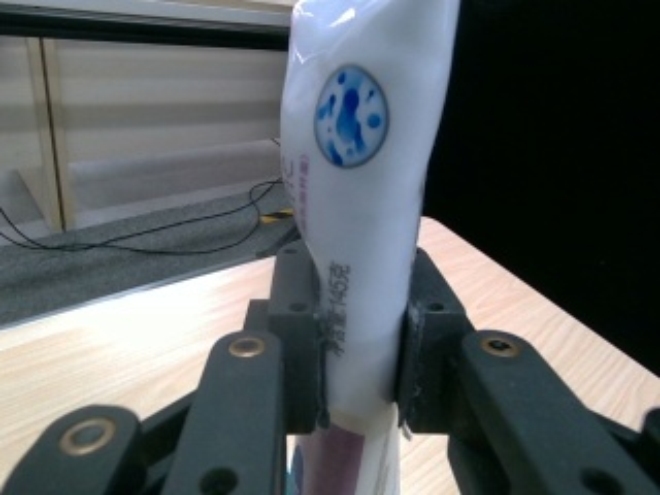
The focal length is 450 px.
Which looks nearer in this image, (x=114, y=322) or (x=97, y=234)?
(x=114, y=322)

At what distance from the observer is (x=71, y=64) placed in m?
1.16

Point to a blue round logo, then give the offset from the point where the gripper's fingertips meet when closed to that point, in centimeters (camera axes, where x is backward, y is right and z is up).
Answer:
[353, 114], offset (4.7, 0.0, 2.7)

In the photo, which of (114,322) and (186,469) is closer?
(186,469)

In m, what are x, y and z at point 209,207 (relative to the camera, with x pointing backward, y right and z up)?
(-1.785, -0.489, 0.162)

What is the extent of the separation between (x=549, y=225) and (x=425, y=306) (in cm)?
114.7

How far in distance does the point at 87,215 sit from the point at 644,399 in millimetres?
1593

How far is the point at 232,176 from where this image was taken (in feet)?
6.54

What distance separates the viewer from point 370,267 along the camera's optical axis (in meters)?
0.08

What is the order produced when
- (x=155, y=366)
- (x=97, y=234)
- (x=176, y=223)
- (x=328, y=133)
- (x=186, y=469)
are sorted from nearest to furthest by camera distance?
(x=186, y=469) < (x=328, y=133) < (x=155, y=366) < (x=97, y=234) < (x=176, y=223)

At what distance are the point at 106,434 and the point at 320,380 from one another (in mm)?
38

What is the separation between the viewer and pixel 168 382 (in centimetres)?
34.1

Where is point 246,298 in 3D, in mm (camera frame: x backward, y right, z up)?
(-440, -83, -50)

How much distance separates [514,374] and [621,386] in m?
0.51

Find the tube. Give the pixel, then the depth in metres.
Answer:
(357,207), 0.072 metres

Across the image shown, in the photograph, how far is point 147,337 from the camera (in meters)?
0.37

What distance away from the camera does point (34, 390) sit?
1.011 ft

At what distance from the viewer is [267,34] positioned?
1.11m

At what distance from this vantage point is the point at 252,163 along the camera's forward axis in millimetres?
2133
